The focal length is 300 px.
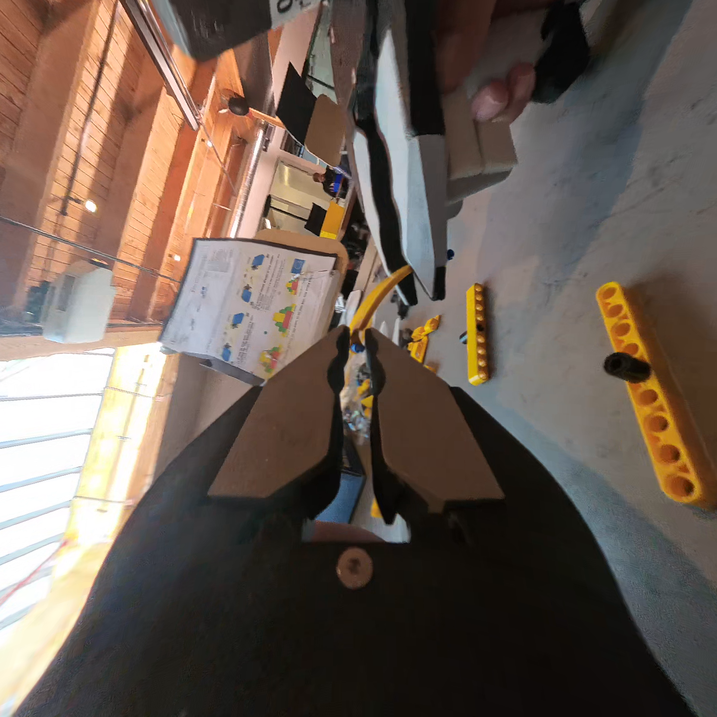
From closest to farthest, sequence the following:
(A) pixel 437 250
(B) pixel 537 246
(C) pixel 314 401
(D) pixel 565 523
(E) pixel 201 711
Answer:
(E) pixel 201 711 → (D) pixel 565 523 → (C) pixel 314 401 → (A) pixel 437 250 → (B) pixel 537 246

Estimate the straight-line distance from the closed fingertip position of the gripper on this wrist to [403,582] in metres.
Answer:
0.116

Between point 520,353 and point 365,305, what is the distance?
8.0cm

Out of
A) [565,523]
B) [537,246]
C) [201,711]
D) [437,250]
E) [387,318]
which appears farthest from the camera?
[387,318]

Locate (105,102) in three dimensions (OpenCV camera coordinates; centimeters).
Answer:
(-284.3, -287.2, 338.0)

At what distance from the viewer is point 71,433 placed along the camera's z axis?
461.7cm

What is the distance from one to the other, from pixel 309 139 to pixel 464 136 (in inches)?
80.47

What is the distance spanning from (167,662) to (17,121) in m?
4.340

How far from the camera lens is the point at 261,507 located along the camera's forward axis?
0.063 m

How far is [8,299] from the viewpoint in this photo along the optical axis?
2.607 m

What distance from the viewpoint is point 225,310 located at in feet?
2.154

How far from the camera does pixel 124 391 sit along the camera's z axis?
4844 millimetres

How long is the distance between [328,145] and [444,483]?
220.5 centimetres

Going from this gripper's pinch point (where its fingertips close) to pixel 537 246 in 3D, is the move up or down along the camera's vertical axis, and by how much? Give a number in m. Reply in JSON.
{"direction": "up", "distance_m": 0.044}

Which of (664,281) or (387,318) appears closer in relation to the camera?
(664,281)

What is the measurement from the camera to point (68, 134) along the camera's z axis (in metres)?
3.039

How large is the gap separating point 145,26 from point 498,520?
4.950m

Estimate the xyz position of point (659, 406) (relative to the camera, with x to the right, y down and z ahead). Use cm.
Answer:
(8.3, 1.3, 8.3)

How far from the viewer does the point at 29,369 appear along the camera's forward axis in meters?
3.763

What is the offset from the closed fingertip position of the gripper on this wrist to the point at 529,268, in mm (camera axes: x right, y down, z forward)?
(92, -33, 8)

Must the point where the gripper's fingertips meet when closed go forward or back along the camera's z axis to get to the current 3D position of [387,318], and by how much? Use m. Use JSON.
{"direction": "forward", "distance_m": 0.245}

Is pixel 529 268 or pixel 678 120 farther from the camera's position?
pixel 529 268

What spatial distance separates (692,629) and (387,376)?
0.094 meters

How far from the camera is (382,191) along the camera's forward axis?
16.7 centimetres

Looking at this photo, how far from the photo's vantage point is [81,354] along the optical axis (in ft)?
14.824

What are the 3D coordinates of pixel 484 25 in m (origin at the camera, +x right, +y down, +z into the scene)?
(0.050, -0.134, 0.121)
